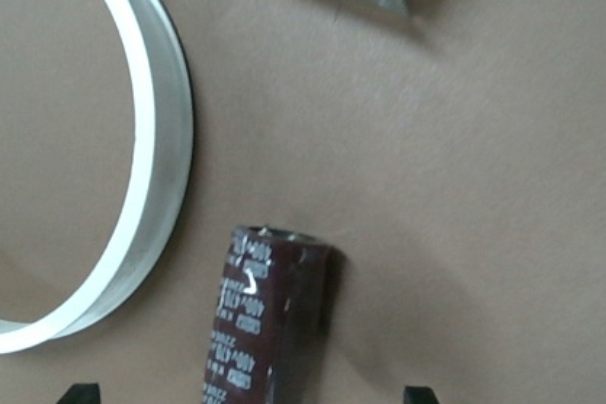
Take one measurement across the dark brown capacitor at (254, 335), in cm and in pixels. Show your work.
True size ≈ 3.2 cm
Endpoints: (212, 327), (314, 348)
Apparent size = √((314 - 212)² + (348 - 327)²) = 104 px
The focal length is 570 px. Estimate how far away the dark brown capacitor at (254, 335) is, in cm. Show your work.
Depth = focal length × true size / apparent size = 570 × 3.2 / 104 = 17.5 cm
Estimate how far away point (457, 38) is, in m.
0.166
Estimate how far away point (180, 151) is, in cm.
19.1
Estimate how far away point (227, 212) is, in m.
0.193
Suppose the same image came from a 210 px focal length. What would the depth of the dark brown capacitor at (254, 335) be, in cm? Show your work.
Depth = focal length × true size / apparent size = 210 × 3.2 / 104 = 6.5 cm
